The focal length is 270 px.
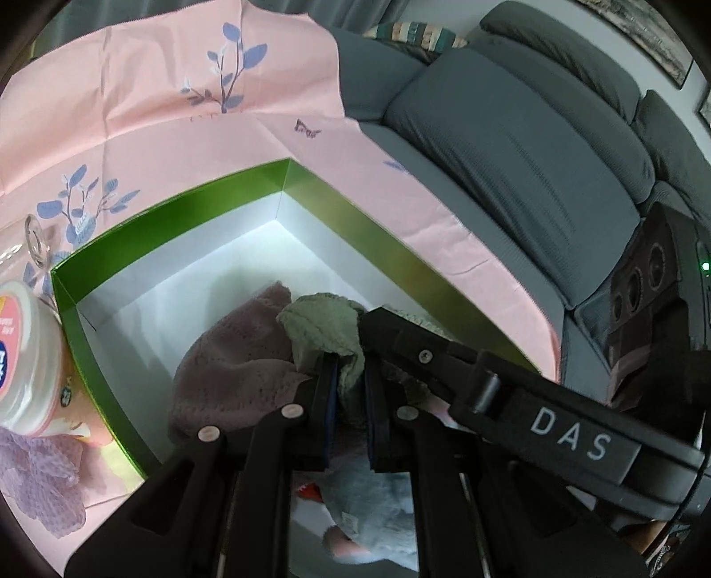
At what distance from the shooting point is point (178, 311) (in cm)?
16.5

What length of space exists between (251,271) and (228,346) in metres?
0.090

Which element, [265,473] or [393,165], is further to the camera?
[393,165]

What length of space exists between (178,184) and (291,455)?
0.284 m

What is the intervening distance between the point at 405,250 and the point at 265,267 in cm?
11.3

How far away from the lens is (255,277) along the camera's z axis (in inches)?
8.14

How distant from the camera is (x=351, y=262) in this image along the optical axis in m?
0.223

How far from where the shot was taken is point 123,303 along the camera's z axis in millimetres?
141

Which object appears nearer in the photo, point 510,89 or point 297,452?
point 297,452

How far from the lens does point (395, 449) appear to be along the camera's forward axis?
6.5 centimetres

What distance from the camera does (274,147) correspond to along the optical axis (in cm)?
32.6

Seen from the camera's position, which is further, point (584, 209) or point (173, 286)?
point (584, 209)

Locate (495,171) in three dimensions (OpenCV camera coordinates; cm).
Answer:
(29.1, -25.1, 47.8)

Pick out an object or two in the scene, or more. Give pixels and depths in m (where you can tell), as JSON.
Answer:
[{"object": "lilac mesh cloth", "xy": [39, 479]}, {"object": "green-rimmed white box", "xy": [178, 209], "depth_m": 0.141}, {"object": "mauve fuzzy cloth", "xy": [230, 369], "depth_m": 0.116}, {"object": "grey sofa", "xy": [533, 146], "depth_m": 0.441}, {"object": "pale blue plush toy", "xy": [373, 511], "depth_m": 0.082}, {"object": "white pink-labelled jar", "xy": [22, 355]}]

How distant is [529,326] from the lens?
0.347 metres

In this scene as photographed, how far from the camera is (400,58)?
54.9 centimetres

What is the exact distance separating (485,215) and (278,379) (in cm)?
55.2

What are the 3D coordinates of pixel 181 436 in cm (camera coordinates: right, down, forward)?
(-7.4, 6.1, 8.5)
